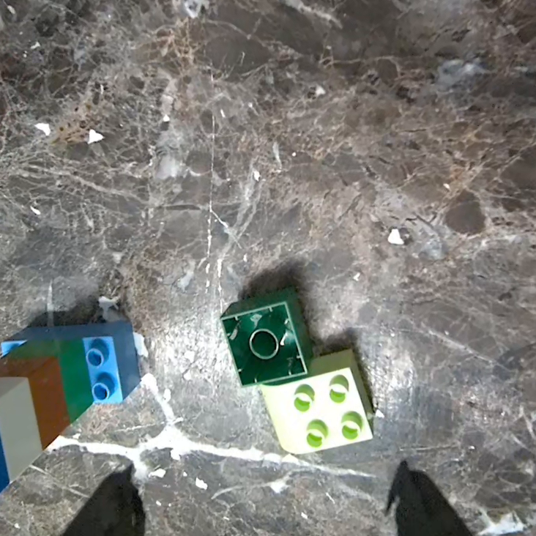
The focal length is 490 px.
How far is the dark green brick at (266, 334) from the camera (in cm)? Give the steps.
True span ≈ 3.6 cm
Endpoints: (255, 297), (280, 380)
Span in the image = √((280 − 255)² + (380 − 297)²) = 87 px
Distance = focal length × true span / span in the image = 490 × 3.6 / 87 = 20.3 cm
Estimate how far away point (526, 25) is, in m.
0.19
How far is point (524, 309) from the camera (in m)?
0.21
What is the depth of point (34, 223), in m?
0.26
